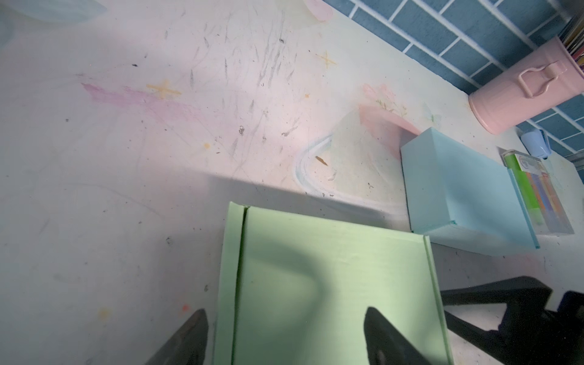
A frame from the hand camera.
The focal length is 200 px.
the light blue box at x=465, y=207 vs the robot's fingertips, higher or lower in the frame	higher
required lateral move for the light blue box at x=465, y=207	right
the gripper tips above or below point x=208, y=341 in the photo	above
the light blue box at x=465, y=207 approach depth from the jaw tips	11 centimetres
